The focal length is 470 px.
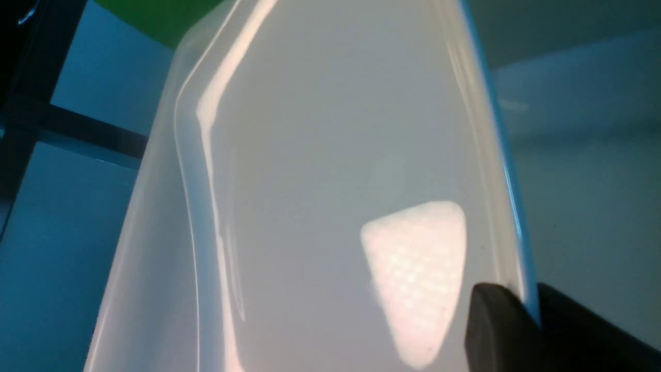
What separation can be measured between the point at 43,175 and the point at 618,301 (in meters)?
1.50

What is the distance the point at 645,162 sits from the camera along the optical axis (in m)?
0.24

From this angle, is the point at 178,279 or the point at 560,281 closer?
the point at 560,281

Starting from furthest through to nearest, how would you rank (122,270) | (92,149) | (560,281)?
(92,149) > (122,270) > (560,281)

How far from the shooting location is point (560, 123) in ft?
0.92

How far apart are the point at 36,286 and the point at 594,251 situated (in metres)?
1.48

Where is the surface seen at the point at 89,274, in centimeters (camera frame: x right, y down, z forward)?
(-74.8, 23.9, 140.5)

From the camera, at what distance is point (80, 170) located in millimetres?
1406

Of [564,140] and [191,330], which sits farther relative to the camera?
[191,330]

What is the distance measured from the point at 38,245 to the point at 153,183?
3.898 feet

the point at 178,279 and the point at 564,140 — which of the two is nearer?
the point at 564,140

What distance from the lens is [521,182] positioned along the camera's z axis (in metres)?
0.29

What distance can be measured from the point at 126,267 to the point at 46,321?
120.6 centimetres

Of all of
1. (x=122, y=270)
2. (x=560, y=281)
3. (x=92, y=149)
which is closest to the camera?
(x=560, y=281)

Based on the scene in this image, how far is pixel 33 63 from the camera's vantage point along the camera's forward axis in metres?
1.32

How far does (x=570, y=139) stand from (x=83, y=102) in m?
1.43

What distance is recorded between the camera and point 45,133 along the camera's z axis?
123.1 centimetres

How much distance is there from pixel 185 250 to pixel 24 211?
1.19m

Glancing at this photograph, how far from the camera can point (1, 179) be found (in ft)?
4.24

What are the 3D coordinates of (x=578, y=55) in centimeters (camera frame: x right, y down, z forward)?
(14.3, -8.3, 28.2)

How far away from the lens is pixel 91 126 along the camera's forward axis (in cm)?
125.5

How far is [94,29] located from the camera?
1406mm

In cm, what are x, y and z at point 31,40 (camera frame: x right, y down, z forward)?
(-86.9, -43.4, 132.0)
